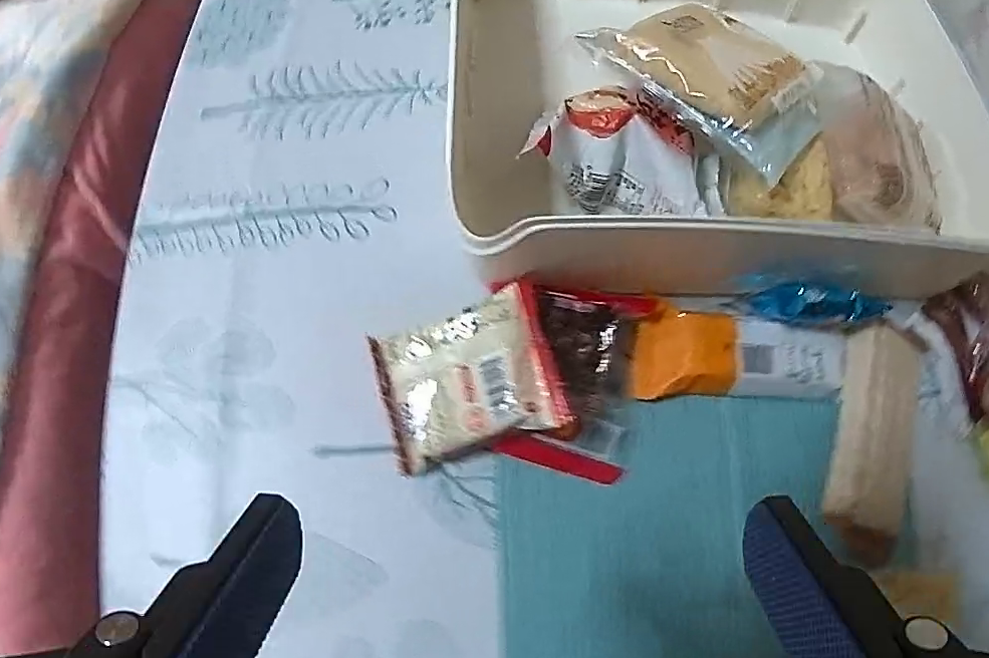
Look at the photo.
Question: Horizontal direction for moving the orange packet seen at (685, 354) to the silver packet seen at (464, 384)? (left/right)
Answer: Left.

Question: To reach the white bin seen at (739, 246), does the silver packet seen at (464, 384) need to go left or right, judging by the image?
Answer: Right.

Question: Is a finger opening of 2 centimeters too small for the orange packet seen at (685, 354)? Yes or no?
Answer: Yes.

